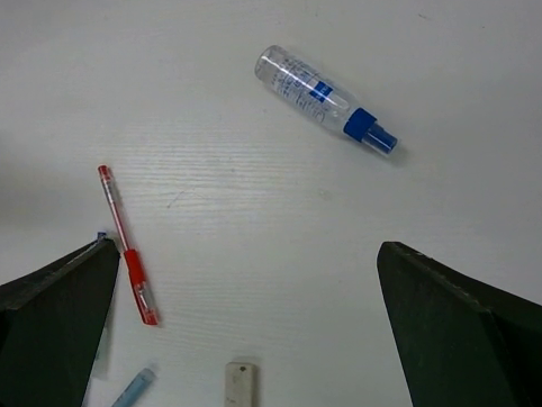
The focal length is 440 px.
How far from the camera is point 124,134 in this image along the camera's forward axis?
0.398 metres

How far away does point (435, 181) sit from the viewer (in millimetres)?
339

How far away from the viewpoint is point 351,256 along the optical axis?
339 millimetres

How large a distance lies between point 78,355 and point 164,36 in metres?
0.359

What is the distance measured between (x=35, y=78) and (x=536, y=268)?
47.0cm

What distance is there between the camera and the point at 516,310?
8.6 cm

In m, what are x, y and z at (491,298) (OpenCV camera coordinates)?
(0.045, 0.019, 0.094)

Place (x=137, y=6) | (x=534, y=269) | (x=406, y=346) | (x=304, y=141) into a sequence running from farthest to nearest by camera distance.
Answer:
(x=137, y=6) → (x=304, y=141) → (x=534, y=269) → (x=406, y=346)

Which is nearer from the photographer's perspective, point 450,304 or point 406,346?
point 450,304

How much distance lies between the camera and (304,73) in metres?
0.344

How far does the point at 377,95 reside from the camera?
0.361 metres

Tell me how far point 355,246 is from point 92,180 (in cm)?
23.8

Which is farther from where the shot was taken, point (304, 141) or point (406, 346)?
point (304, 141)

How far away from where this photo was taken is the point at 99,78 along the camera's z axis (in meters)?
0.416

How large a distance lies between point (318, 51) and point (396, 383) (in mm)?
268

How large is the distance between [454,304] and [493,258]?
25.6 cm

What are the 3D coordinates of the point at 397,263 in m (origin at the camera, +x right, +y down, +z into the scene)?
(0.037, 0.017, 0.131)

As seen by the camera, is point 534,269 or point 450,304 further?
point 534,269

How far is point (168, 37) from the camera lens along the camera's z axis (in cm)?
41.0

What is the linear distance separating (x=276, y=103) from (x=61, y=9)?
0.860ft

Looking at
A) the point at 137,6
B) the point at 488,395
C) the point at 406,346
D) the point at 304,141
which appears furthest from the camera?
the point at 137,6

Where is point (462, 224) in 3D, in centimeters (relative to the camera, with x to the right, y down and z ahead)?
(13.9, 1.5, 32.9)

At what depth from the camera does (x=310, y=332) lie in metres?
0.333
